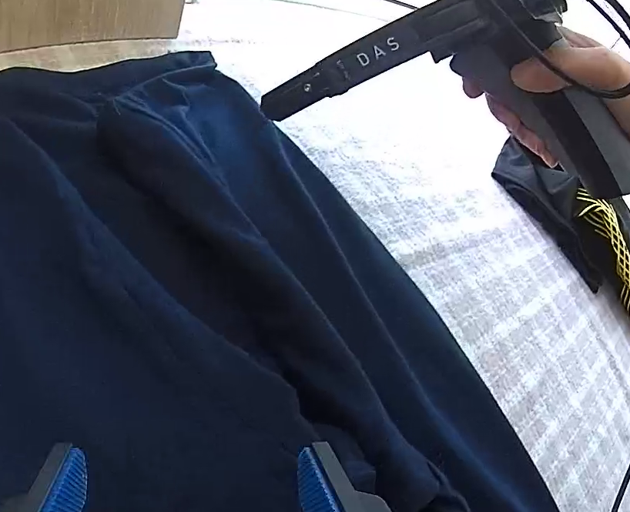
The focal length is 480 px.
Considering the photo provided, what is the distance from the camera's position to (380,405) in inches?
8.34

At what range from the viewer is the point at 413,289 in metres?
0.29

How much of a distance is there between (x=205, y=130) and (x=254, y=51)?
168 millimetres

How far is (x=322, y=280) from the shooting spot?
0.26 m

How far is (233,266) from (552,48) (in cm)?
20.5

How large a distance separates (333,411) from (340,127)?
0.25 metres

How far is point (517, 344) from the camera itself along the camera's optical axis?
1.091 ft

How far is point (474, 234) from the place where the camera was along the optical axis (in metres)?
0.39

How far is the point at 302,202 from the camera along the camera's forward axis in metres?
0.28

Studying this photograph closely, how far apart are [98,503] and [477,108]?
62.5 centimetres

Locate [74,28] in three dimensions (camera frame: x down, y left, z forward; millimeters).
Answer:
(-184, 170, 302)

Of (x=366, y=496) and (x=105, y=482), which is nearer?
(x=366, y=496)

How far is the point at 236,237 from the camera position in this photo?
0.763 ft

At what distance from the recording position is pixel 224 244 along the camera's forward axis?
232 millimetres

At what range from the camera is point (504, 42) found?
0.699ft

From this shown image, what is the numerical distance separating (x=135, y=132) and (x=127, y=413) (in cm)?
15.0

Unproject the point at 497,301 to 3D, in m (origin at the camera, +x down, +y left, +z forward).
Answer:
(0.030, -0.143, 0.349)

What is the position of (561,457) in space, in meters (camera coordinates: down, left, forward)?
(0.134, -0.191, 0.292)

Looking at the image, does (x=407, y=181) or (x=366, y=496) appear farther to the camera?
(x=407, y=181)

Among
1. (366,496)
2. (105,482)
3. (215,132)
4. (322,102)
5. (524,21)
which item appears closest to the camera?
(366,496)

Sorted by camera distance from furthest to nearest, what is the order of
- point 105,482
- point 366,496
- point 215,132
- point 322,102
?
point 322,102, point 215,132, point 105,482, point 366,496

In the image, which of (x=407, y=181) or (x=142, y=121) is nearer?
(x=142, y=121)

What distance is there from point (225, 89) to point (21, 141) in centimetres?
14.9
